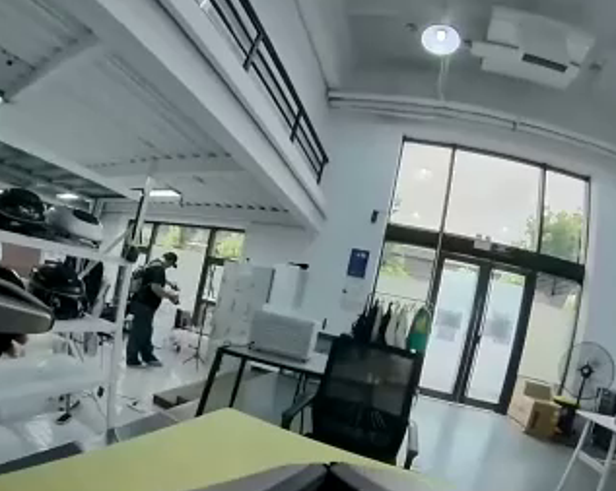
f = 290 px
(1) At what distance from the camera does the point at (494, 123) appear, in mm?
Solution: Depth: 4189 mm.
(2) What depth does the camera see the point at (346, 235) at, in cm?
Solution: Around 476.6 cm.
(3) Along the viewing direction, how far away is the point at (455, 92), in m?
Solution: Its depth is about 4.536 m.
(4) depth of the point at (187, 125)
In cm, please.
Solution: About 292.9 cm from the camera.
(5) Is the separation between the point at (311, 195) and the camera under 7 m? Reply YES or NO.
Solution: YES
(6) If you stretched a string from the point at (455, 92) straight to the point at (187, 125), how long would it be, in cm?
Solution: That's roughly 415.8 cm.
